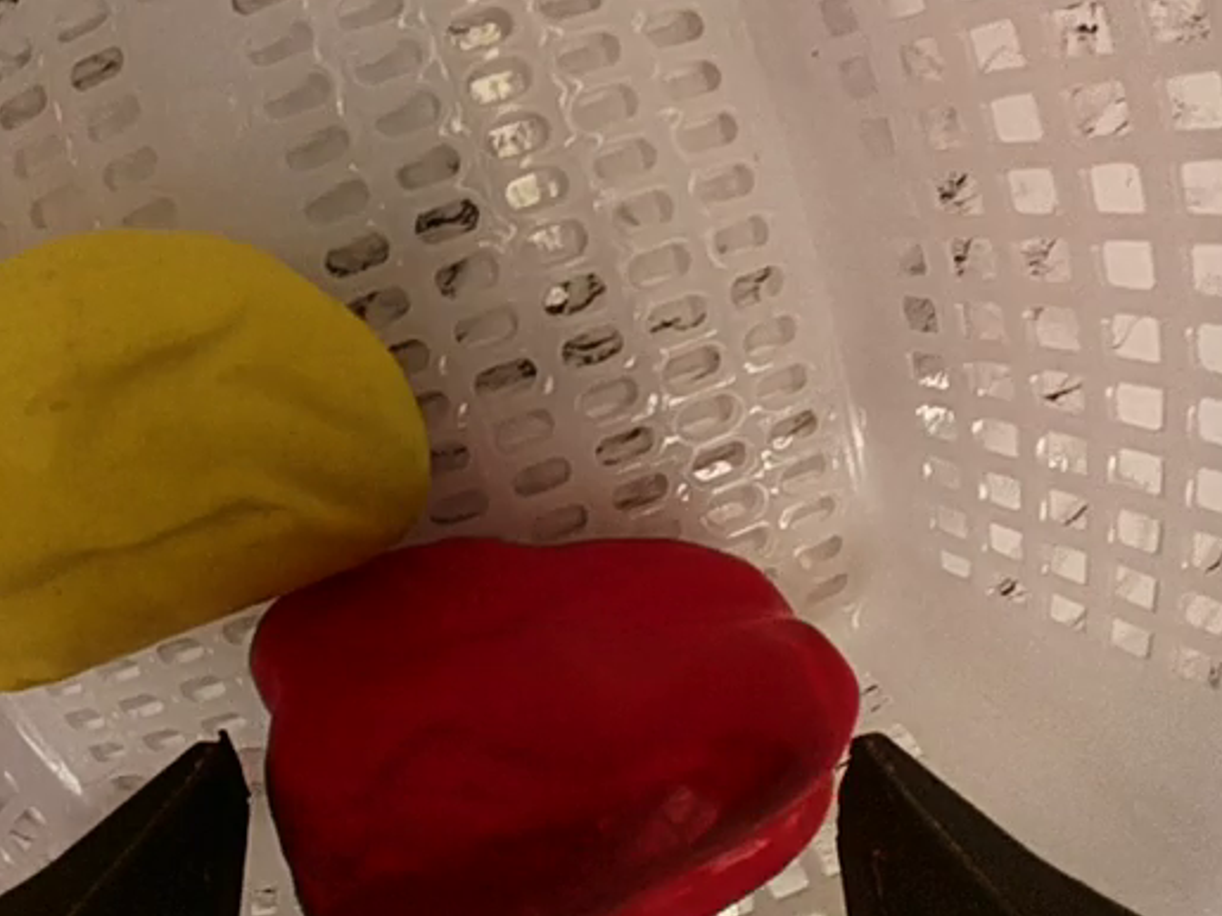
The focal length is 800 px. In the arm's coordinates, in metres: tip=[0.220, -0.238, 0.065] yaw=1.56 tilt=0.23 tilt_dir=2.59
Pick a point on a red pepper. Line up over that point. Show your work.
Red pepper: pixel (577, 736)
Going straight down, the gripper lands at: (539, 790)
Offset right in the image ≈ 0.004 m
Offset up in the image ≈ 0.010 m
Image right, in the arm's axes = (cos(yaw), sin(yaw)) = (cos(1.56), sin(1.56)) = (0.011, 1.000)
Image up, in the arm's axes = (-sin(yaw), cos(yaw)) = (-1.000, 0.011)
Move = offset right × image right + offset up × image up = 0.004 × (0.011, 1.000) + 0.010 × (-1.000, 0.011) = (-0.010, 0.004) m
Goal = tip + move = (0.220, -0.238) + (-0.010, 0.004) = (0.210, -0.234) m
Distance to move = √((-0.010)² + 0.004²) = 0.011 m
Lined up before the move (within 0.02 m)? 0.011 < 0.02, so yes
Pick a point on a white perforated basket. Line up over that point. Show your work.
White perforated basket: pixel (779, 157)
Going straight down, the gripper lands at: (539, 790)
Offset right in the image ≈ 0.051 m
Offset up in the image ≈ 0.079 m
Image right, in the arm's axes = (cos(yaw), sin(yaw)) = (cos(1.56), sin(1.56)) = (0.011, 1.000)
Image up, in the arm's axes = (-sin(yaw), cos(yaw)) = (-1.000, 0.011)
Move = offset right × image right + offset up × image up = 0.051 × (0.011, 1.000) + 0.079 × (-1.000, 0.011) = (-0.078, 0.052) m
Goal = tip + move = (0.220, -0.238) + (-0.078, 0.052) = (0.142, -0.186) m
Distance to move = √((-0.078)² + 0.052²) = 0.094 m
Lined up before the move (within 0.02 m)? 0.094 ≥ 0.02, so no
